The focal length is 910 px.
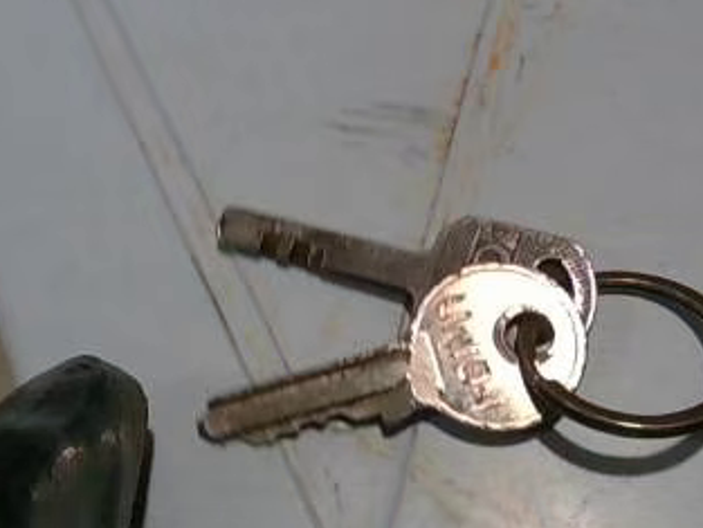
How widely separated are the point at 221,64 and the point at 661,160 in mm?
64

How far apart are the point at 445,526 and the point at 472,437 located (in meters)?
0.011

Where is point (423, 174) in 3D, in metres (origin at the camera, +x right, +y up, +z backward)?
(0.010, 0.012, -0.123)

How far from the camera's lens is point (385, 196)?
121 millimetres

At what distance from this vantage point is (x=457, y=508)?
9.8 cm

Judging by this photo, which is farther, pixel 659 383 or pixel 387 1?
pixel 387 1

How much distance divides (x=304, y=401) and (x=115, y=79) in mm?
60

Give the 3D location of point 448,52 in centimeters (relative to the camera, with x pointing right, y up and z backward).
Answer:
(1.4, 3.1, -13.5)

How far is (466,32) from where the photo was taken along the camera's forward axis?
0.450 ft

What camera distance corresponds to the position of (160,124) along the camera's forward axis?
13.0cm

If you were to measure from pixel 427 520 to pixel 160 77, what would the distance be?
7.6cm

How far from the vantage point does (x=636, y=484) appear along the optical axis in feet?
0.323

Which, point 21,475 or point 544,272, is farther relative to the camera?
point 544,272

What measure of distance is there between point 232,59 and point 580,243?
58mm

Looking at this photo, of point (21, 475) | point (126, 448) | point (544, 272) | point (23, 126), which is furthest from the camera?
point (23, 126)

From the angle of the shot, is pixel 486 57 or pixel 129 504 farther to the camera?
pixel 486 57

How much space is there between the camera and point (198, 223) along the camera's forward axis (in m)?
0.121

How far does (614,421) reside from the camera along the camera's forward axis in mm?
98

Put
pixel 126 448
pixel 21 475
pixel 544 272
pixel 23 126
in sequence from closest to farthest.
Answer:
pixel 21 475, pixel 126 448, pixel 544 272, pixel 23 126

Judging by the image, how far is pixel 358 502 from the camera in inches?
3.89

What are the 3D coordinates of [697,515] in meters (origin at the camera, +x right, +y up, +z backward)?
(0.038, -0.027, -0.096)

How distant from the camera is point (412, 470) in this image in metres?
0.100
